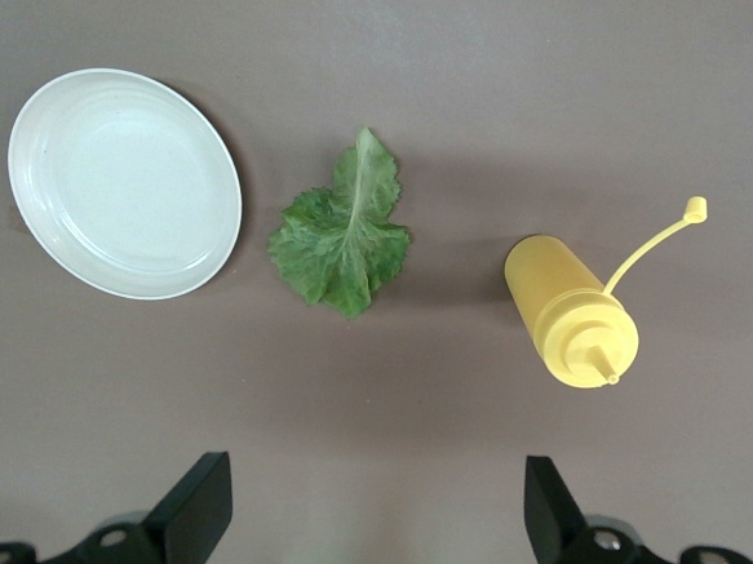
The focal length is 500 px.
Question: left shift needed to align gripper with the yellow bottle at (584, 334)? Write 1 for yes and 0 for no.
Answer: 0

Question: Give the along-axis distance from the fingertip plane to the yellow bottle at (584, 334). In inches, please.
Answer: 5.8 in

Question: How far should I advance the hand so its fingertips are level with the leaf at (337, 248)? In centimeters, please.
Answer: 29.7 cm

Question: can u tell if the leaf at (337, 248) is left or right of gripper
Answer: left

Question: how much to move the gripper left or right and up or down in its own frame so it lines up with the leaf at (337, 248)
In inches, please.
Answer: left: 2.3 in; up: 2.4 in

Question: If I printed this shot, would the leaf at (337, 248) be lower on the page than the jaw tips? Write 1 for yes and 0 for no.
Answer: 0

